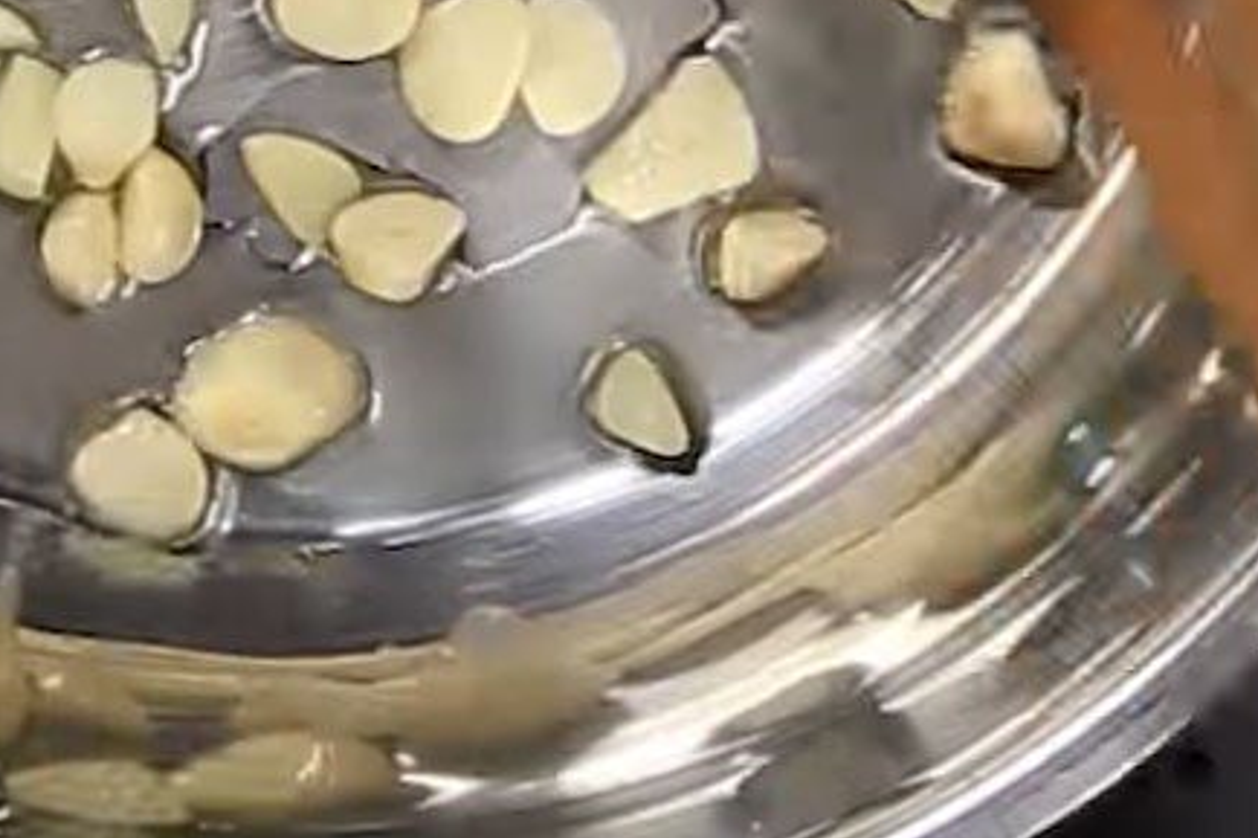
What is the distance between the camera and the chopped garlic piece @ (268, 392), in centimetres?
46.0 centimetres
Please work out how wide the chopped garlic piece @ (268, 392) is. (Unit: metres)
0.014 metres
